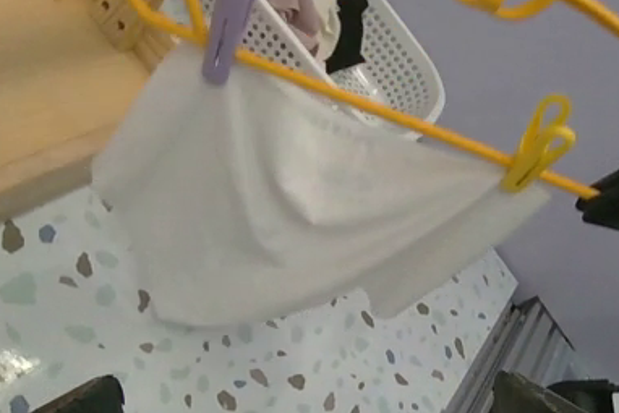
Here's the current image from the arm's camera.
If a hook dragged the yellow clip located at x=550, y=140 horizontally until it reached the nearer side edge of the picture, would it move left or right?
Right.
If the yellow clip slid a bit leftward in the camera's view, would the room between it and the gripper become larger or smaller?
Smaller.
